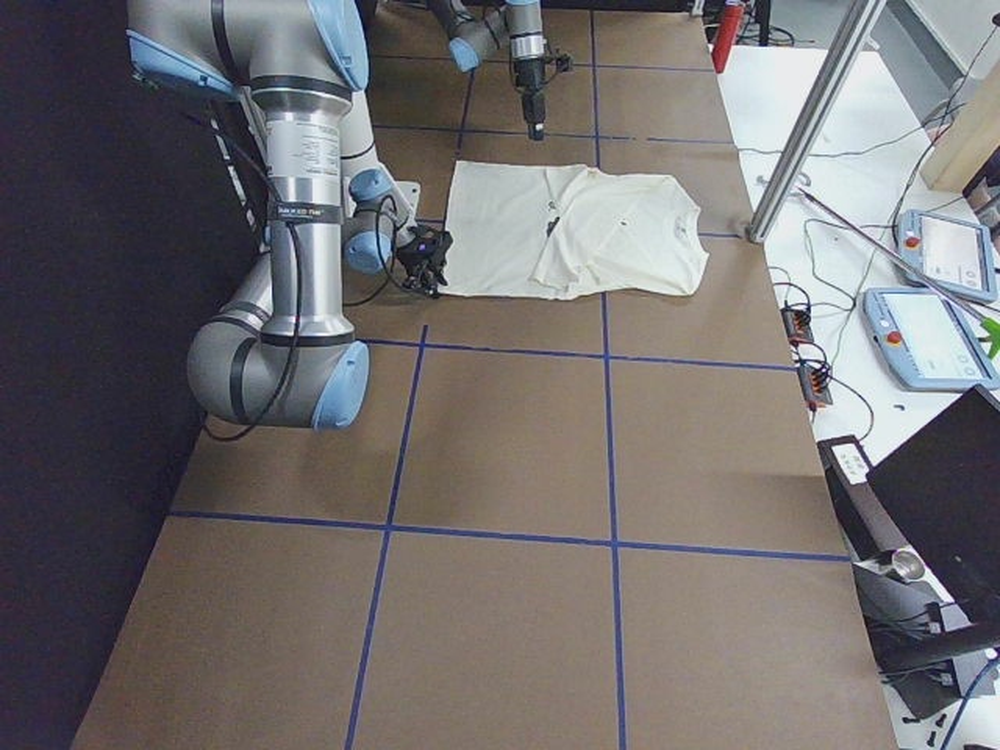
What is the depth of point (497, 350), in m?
1.242
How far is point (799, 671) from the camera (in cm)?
89.1
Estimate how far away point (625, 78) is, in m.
1.877
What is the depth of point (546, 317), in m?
1.298
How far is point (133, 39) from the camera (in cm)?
63.9
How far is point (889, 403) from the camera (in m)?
1.292
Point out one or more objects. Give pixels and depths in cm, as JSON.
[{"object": "red cylinder", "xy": [732, 24], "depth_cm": 196.3}, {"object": "small black electronics box", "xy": [796, 321], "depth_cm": 137.8}, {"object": "black device with steel cup", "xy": [916, 632], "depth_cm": 97.9}, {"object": "black monitor", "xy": [939, 489], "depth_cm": 87.4}, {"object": "metal reacher grabber stick", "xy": [994, 311], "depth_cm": 144.7}, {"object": "aluminium frame post", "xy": [810, 128], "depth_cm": 117.3}]
